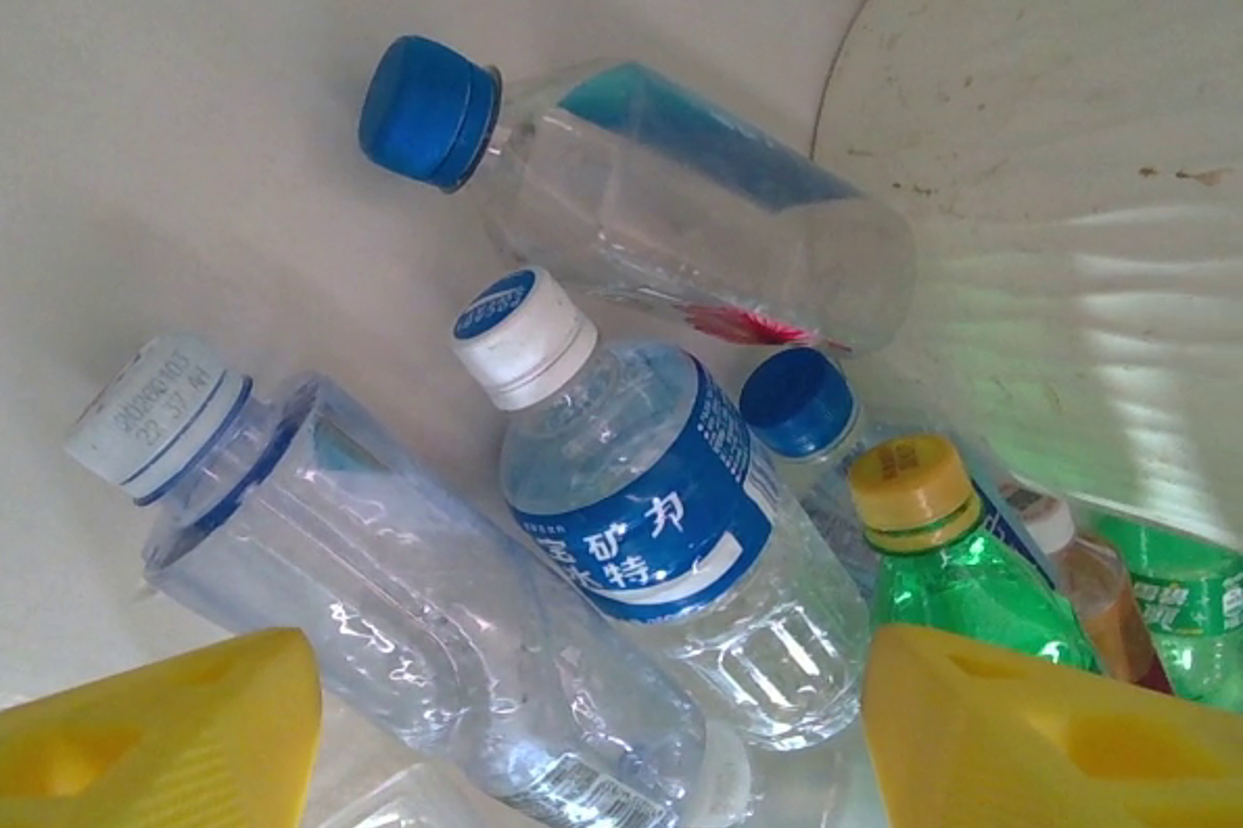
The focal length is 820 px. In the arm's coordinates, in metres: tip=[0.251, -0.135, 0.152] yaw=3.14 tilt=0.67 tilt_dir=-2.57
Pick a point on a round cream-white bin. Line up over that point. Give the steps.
Round cream-white bin: at (1037, 93)
Where the gripper would land: (344, 499)
Offset right in the image ≈ 0.177 m
Offset up in the image ≈ 0.091 m
Image right, in the arm's axes = (cos(yaw), sin(yaw)) = (cos(3.14), sin(3.14)) = (-1.000, 0.002)
Image up, in the arm's axes = (-sin(yaw), cos(yaw)) = (-0.002, -1.000)
Move = offset right × image right + offset up × image up = 0.177 × (-1.000, 0.002) + 0.091 × (-0.002, -1.000) = (-0.177, -0.091) m
New position = tip + move = (0.251, -0.135) + (-0.177, -0.091) = (0.074, -0.226) m
Length of the move = √((-0.177)² + (-0.091)²) = 0.199 m
Lined up to begin with (within 0.02 m)? 0.199 ≥ 0.02, so no
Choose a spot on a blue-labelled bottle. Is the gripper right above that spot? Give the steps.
Blue-labelled bottle: at (608, 176)
Where the gripper would land: (344, 499)
Offset right in the image ≈ 0.062 m
Offset up in the image ≈ 0.067 m
Image right, in the arm's axes = (cos(yaw), sin(yaw)) = (cos(3.14), sin(3.14)) = (-1.000, 0.002)
Image up, in the arm's axes = (-sin(yaw), cos(yaw)) = (-0.002, -1.000)
Move = offset right × image right + offset up × image up = 0.062 × (-1.000, 0.002) + 0.067 × (-0.002, -1.000) = (-0.062, -0.067) m
New position = tip + move = (0.251, -0.135) + (-0.062, -0.067) = (0.189, -0.202) m
Length of the move = √((-0.062)² + (-0.067)²) = 0.091 m
Lined up (within 0.02 m)? 0.091 ≥ 0.02, so no
